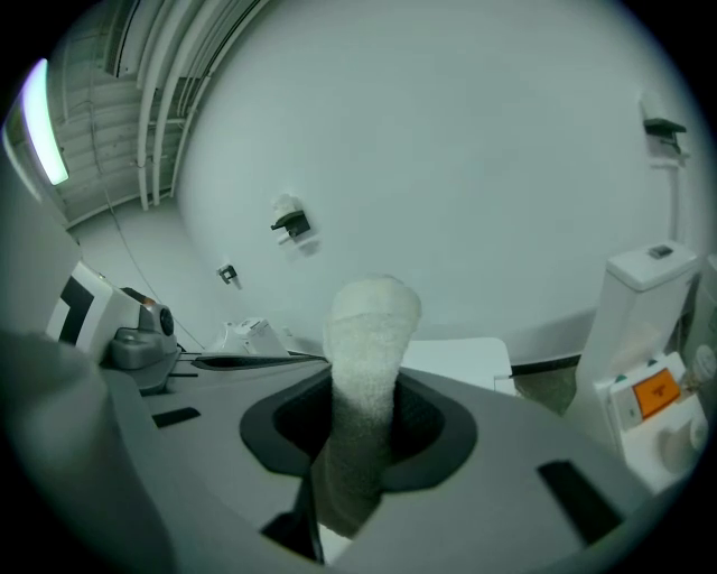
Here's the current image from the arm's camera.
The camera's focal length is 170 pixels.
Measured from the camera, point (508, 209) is 16.1 inches away.
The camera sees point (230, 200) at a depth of 39.0 inches.
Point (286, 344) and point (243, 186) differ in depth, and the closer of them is point (243, 186).
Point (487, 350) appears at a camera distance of 15.8 inches.
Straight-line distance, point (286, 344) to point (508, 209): 74.7 inches.
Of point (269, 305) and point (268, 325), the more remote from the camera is point (269, 305).
